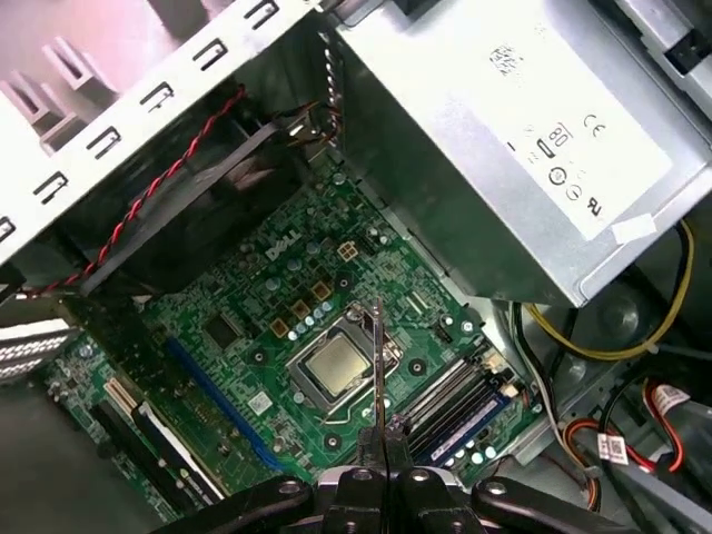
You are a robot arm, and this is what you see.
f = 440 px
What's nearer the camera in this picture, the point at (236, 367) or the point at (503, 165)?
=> point at (503, 165)
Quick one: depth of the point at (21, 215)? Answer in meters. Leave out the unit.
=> 0.138
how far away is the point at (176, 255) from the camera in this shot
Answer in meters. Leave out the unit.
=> 0.206
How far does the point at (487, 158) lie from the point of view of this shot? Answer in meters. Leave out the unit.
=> 0.158
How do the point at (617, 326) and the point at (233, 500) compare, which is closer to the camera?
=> point at (233, 500)
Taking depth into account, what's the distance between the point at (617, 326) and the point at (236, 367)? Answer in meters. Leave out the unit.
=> 0.268
